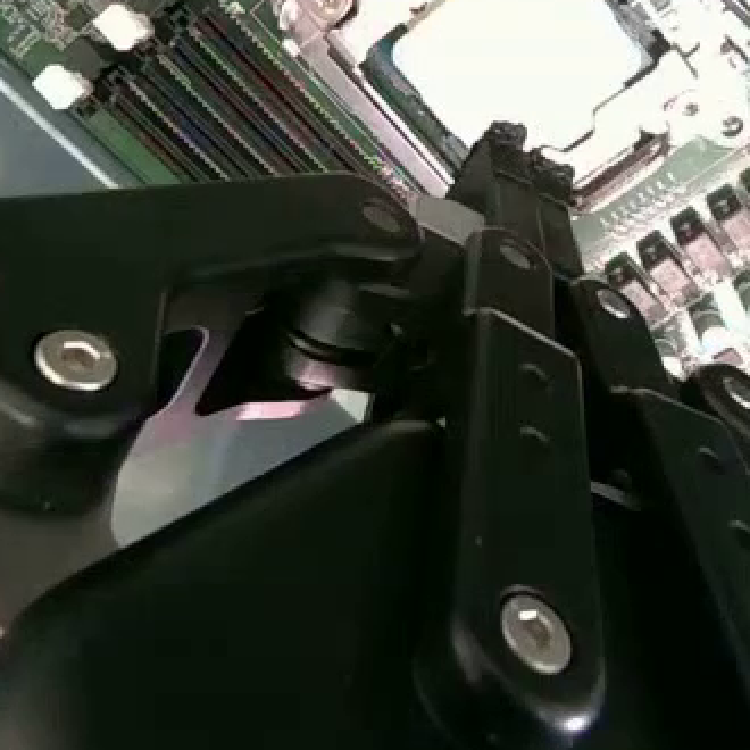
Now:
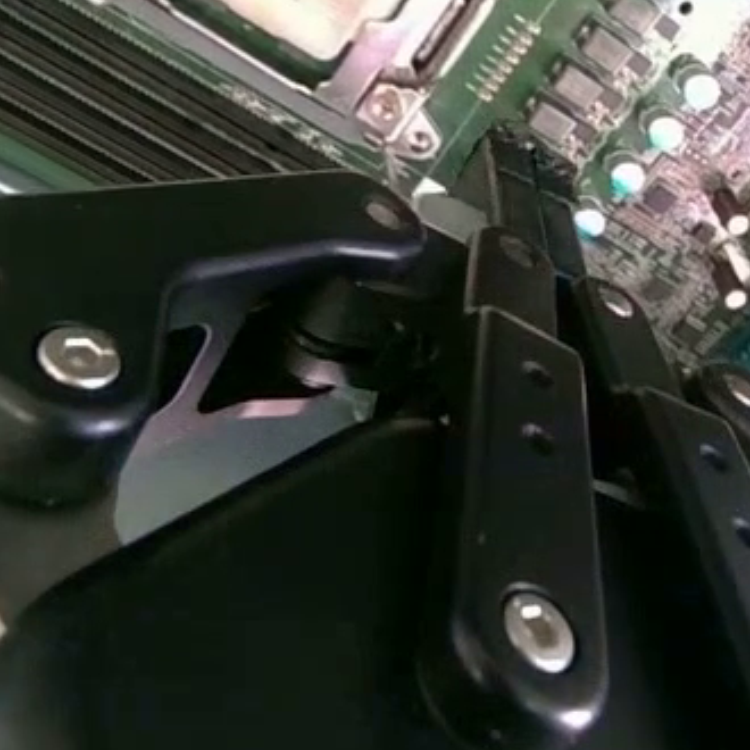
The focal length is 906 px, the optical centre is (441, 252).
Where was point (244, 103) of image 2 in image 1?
[389, 178]
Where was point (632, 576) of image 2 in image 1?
on the gripper
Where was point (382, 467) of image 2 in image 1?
on the gripper
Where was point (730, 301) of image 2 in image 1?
out of view
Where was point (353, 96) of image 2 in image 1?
hidden
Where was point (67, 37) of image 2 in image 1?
[241, 71]
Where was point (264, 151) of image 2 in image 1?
hidden
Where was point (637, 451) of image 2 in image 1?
on the gripper
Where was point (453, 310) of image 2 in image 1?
on the gripper
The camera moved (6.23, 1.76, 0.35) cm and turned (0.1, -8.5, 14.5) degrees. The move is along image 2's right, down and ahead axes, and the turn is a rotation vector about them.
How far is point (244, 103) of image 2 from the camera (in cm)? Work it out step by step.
In image 1: (389, 178)
Lens distortion: small
Without the rotation = (389, 178) rotated by (-0.1, 8.5, -14.5) degrees = (506, 178)
Parallax in x = 506 - 244 = 262 px
Pixels from centre = 506 - 441 = 65 px
Depth = (focal length * move right - pixels from centre * move ahead) / parallax = (906 * 6.23 - 65 * 0.35) / 262 = (5644.38 - 22.75) / 262 = 5621.63 / 262 = 21.5 cm
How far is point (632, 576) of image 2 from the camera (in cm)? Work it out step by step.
In image 1: it moves with the camera, so can't triangulate
Depth: about 8.2 cm
